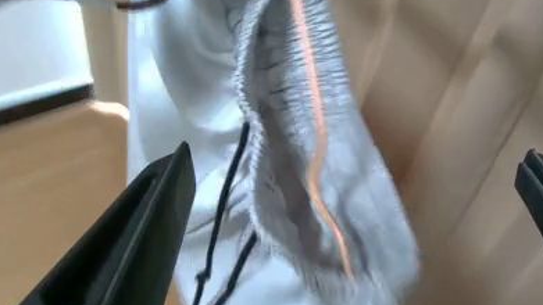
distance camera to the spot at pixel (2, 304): 1188mm
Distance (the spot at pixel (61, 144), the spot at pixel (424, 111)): 1306mm
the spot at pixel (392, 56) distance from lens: 619mm
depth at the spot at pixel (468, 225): 666mm
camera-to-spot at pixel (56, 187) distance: 1452mm
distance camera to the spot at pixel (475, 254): 685mm
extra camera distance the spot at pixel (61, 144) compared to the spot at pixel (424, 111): 943mm
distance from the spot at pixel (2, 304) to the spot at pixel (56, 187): 382mm
